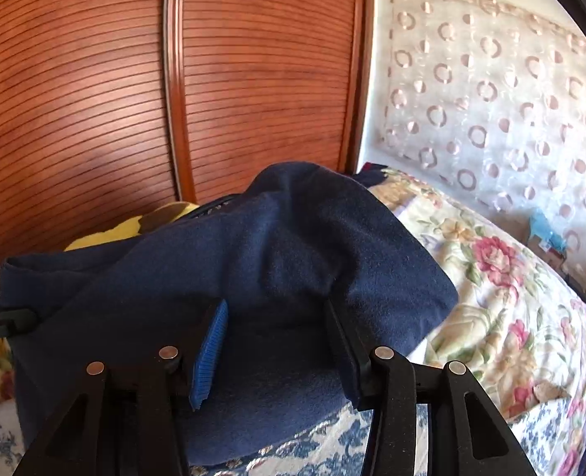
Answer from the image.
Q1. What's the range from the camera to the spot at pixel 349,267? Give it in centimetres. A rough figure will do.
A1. 12 centimetres

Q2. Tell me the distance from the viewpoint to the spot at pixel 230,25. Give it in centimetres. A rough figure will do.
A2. 45 centimetres

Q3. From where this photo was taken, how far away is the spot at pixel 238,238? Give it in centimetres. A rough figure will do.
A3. 14 centimetres

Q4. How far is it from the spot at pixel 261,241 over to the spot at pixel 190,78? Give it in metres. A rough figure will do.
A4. 0.55 metres

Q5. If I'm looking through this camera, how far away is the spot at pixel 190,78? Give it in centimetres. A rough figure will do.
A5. 48 centimetres

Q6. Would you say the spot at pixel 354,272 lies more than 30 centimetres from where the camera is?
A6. no

